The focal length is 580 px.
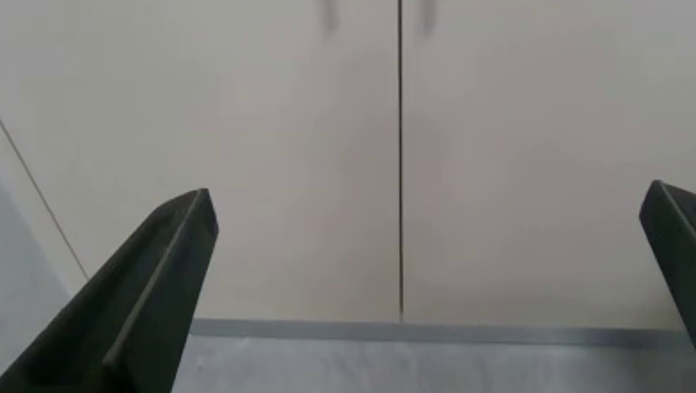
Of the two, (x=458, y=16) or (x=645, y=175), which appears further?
(x=645, y=175)

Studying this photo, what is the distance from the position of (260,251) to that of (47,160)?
23.9cm

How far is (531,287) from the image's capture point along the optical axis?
677 millimetres

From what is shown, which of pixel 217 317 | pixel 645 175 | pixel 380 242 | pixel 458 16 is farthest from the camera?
pixel 217 317

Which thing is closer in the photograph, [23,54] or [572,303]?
[23,54]

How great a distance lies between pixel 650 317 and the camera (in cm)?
69.1

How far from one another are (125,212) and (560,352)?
610 millimetres

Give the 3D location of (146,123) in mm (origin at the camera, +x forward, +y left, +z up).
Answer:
(574, 195, 69)

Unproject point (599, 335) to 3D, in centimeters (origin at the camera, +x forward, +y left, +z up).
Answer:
(79.5, -36.0, -19.9)

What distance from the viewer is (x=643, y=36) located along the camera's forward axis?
18.37 inches

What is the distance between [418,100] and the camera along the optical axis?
52.9 centimetres

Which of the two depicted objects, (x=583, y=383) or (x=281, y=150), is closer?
(x=281, y=150)

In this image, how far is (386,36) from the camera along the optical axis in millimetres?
492

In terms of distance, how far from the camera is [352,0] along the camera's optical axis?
1.562 feet

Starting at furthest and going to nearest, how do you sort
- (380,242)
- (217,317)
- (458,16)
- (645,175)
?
1. (217,317)
2. (380,242)
3. (645,175)
4. (458,16)

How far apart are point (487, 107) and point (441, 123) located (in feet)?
0.147

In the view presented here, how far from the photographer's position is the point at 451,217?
61.8 cm

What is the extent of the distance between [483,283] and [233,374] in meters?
0.384

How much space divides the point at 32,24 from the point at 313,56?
242 mm

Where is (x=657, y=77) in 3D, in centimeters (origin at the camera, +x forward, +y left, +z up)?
(48.9, -26.8, 10.4)

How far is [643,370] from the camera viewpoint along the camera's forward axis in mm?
772

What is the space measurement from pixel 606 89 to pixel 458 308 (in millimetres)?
330

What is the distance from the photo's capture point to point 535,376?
78.1 cm
